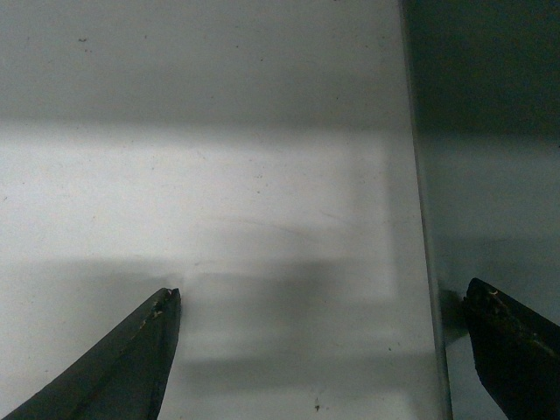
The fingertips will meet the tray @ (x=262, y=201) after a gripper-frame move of 0.016 m left, 0.018 m up and 0.024 m forward.
